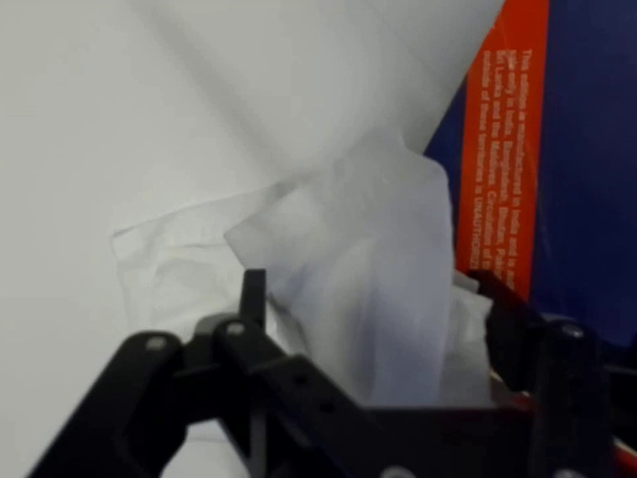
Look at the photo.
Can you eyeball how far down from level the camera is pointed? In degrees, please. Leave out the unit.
81
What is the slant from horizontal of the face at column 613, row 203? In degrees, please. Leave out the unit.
1
